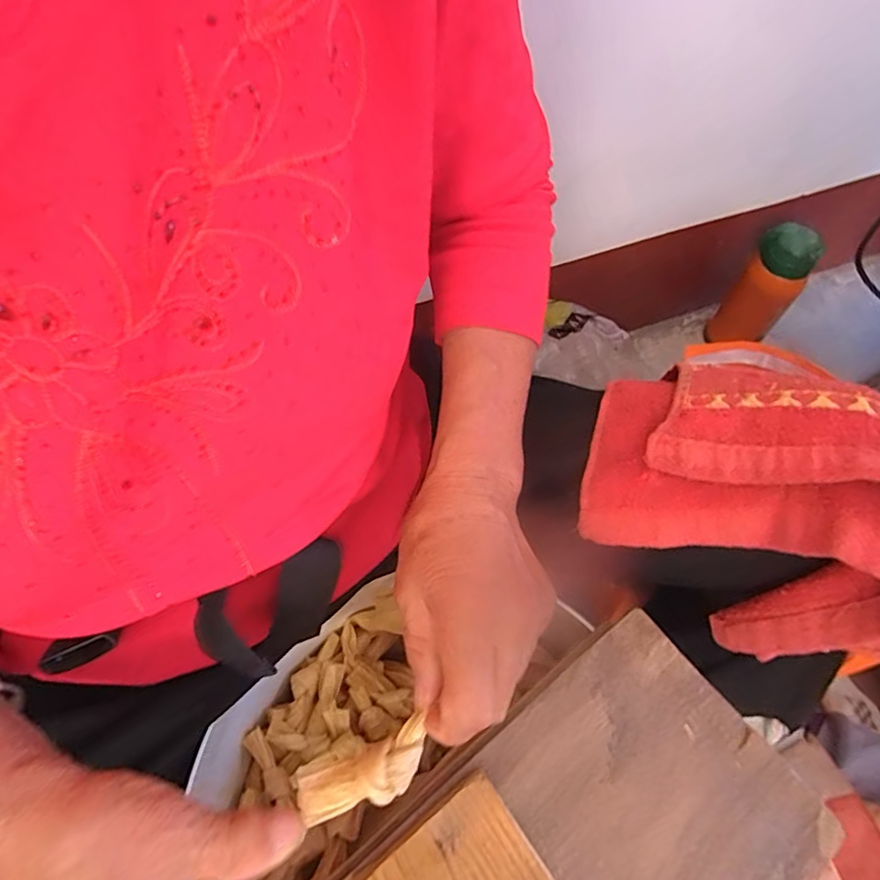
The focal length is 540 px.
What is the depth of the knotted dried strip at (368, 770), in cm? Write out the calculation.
Opposite edges: (297, 807), (424, 748)
True size ≈ 6.6 cm
Size in the image = √((424 − 297)² + (807 − 748)²) = 140 px
Distance = focal length × true size / size in the image = 540 × 6.6 / 140 = 25.5 cm
